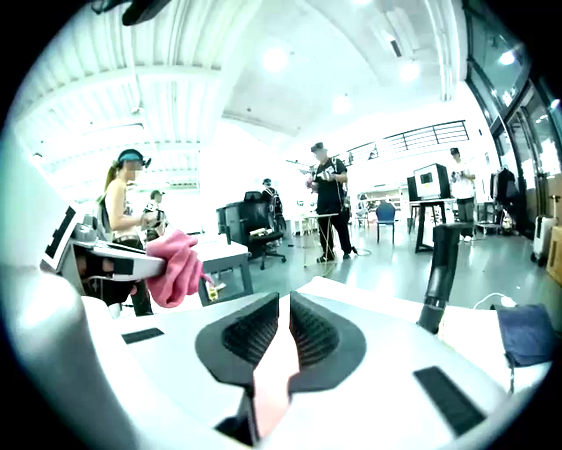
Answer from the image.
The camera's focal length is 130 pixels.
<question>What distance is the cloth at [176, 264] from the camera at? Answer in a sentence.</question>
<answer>The depth is 0.5 feet.</answer>
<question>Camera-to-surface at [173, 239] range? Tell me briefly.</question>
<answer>Roughly 0.6 feet.</answer>
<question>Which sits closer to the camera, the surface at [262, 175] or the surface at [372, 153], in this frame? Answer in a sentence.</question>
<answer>It looks like the surface at [262, 175] is nearer.</answer>
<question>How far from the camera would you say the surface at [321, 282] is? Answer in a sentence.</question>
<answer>The depth is 1.2 feet.</answer>
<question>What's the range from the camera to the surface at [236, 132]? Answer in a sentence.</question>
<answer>That's 10.4 feet.</answer>
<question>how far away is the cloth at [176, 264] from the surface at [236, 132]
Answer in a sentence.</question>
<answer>I'd say 13.9 feet.</answer>
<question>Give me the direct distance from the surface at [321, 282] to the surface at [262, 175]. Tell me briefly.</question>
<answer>Roughly 12.3 feet.</answer>
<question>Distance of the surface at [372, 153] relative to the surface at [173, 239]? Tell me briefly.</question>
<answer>Somewhere around 22.2 feet.</answer>
